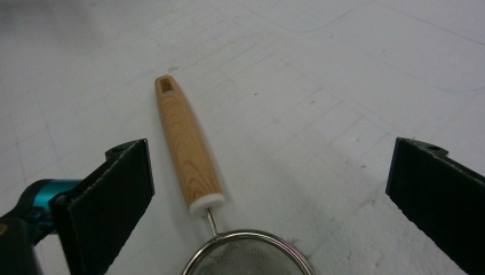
I'm about to grab the handle at x=200, y=189. How wide is it? -> 0.021 metres
distance camera the handle at x=200, y=189 -> 0.138 metres
